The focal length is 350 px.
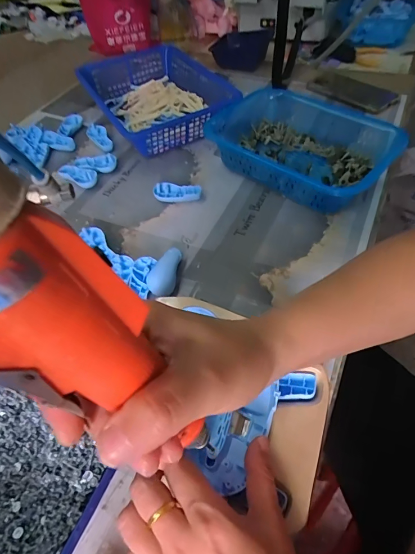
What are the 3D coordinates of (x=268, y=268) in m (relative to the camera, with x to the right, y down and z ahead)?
(0.074, -0.010, 0.428)

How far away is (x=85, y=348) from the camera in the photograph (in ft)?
0.372

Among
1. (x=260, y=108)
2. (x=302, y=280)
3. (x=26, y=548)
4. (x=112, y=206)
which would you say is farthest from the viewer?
(x=260, y=108)

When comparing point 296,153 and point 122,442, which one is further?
point 296,153

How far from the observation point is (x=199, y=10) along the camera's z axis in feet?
2.769

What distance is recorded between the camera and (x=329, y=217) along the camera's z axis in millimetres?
472

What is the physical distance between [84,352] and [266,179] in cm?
44.9

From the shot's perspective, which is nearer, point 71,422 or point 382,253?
point 71,422

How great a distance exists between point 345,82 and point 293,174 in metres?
0.388

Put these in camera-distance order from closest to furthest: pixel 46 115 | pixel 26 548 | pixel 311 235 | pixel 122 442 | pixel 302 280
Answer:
pixel 122 442 → pixel 26 548 → pixel 302 280 → pixel 311 235 → pixel 46 115

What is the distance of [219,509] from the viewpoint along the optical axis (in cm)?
20.7

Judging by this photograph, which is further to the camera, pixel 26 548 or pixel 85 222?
pixel 85 222

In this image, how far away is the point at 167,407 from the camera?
0.436 ft

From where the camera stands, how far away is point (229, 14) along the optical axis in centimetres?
83.6

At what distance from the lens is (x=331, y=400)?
0.333m

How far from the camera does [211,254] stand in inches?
17.63

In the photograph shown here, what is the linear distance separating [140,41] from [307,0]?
1.258ft

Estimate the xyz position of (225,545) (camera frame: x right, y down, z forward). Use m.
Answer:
(0.010, 0.149, 0.195)

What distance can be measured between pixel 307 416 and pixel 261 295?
0.496ft

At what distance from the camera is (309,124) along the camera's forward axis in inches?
22.99

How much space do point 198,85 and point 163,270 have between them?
1.420 ft

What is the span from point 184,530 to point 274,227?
0.354 meters

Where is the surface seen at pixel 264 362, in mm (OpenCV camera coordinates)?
(30, 45, 185)
